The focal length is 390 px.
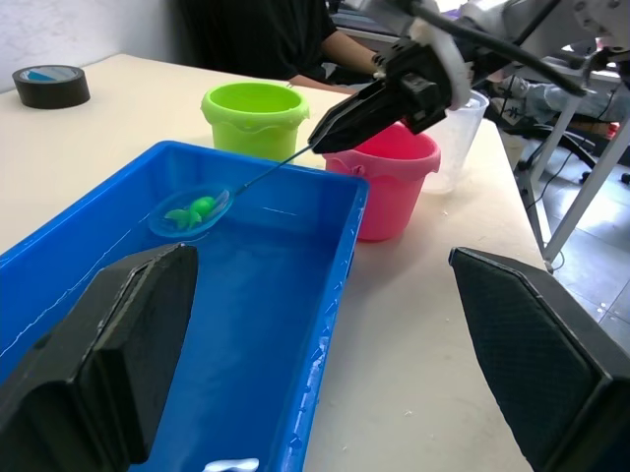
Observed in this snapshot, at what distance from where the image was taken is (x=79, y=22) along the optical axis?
0.73m

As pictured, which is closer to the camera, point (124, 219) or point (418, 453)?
point (418, 453)

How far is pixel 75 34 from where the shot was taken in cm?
73.2

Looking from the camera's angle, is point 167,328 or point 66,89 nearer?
point 167,328

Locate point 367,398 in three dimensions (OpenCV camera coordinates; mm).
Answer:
(34, 102, 242)

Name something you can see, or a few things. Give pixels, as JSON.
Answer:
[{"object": "clear cup", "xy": [462, 147]}]

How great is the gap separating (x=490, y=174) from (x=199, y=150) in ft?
1.28

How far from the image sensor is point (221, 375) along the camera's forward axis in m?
0.23

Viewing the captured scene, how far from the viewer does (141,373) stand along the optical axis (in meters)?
0.06

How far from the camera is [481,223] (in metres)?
0.42

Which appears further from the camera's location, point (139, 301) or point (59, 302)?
point (59, 302)

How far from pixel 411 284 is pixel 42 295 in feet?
0.88

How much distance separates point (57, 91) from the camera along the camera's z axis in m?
0.56

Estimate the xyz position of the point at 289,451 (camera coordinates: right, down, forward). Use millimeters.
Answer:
(-9, 84, 149)

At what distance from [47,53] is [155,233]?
2.001 ft

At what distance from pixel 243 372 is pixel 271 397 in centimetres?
2.3

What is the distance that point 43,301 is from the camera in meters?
0.24

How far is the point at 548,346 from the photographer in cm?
6.3
